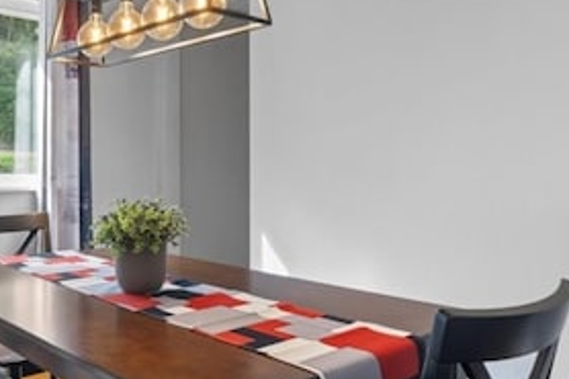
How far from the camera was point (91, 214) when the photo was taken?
374cm

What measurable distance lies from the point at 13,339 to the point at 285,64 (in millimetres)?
2450

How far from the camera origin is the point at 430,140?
118 inches

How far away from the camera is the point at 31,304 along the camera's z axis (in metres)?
1.73

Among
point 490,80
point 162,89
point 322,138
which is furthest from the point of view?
point 162,89

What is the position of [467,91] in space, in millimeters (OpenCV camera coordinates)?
(777, -438, 2870)

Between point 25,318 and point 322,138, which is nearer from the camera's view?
point 25,318

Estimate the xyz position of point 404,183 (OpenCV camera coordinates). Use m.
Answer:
(0.54, -0.04, 3.08)

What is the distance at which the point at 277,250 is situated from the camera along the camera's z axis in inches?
143

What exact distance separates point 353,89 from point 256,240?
108 centimetres

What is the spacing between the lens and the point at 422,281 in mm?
3019

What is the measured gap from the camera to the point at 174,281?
215 cm

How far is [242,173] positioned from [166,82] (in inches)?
43.5

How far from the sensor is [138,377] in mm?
1195

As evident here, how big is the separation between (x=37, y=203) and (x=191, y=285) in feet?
6.23

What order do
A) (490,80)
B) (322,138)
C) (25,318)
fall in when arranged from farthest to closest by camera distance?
(322,138), (490,80), (25,318)

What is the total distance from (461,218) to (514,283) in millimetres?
337

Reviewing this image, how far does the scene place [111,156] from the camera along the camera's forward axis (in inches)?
155

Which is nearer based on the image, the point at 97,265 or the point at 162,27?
the point at 162,27

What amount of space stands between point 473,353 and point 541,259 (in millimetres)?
1770

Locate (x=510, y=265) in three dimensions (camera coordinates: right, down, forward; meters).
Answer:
(0.91, 0.31, 2.78)

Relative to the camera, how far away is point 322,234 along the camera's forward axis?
11.2ft

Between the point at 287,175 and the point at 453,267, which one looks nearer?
the point at 453,267
